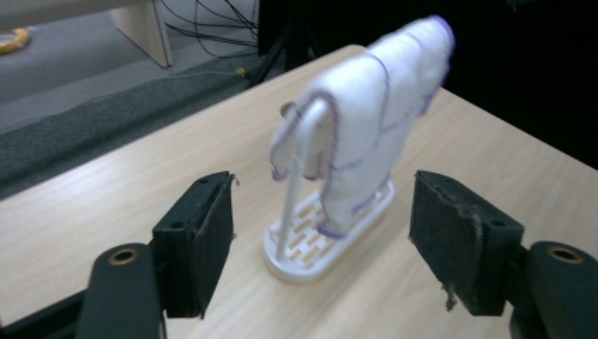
Q: camera to the surface at (123,120) distance pls
A: about 126.4 cm
Q: camera to the surface at (319,55) distance pls
A: about 142.3 cm
Q: camera to the surface at (332,116) distance pls
A: about 16.3 cm
